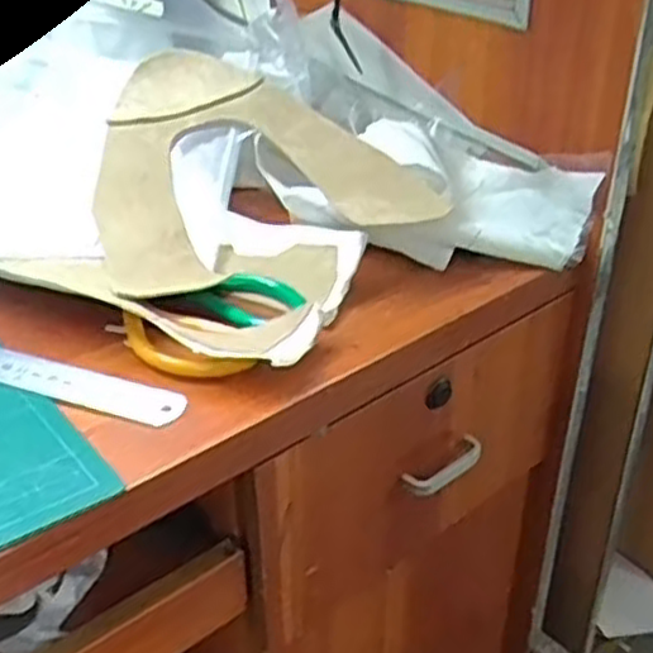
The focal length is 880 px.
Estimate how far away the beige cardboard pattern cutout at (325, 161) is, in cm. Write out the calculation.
Opposite edges: (92, 204), (451, 204)
Actual size ≈ 26.3 cm
Size in the image = 451 - 92 = 359 px
Distance = focal length * actual size / size in the image = 880 * 26.3 / 359 = 64.5 cm
